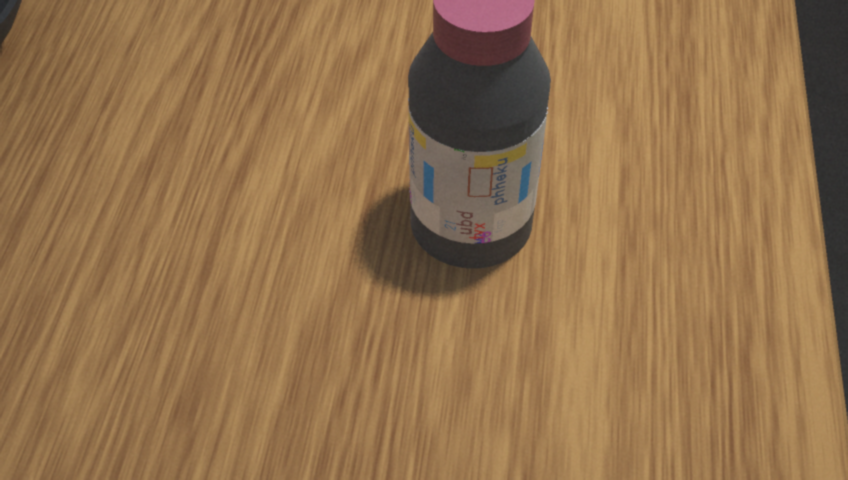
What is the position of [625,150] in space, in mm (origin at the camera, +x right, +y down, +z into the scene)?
(80, -35, 412)

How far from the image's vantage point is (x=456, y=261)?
37.4cm

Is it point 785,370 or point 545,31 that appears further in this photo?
point 545,31

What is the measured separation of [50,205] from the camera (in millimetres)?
395

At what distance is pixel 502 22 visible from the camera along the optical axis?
0.991 ft

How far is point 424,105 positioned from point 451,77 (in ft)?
0.047

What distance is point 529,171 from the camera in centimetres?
34.7

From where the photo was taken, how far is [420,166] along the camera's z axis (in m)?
0.348

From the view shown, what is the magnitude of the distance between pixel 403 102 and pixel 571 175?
0.077m

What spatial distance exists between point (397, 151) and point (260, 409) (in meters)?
0.123

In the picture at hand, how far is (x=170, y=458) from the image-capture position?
33.0 centimetres

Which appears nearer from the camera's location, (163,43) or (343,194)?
(343,194)

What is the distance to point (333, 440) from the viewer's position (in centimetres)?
33.4

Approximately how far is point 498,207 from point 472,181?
1.7 centimetres

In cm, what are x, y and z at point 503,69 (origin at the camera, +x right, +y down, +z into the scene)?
(2.4, -5.1, 31.2)

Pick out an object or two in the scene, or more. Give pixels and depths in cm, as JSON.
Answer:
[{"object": "bottle", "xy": [476, 131], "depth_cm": 32.0}]

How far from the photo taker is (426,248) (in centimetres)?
37.9

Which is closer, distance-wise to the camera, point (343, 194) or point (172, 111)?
point (343, 194)
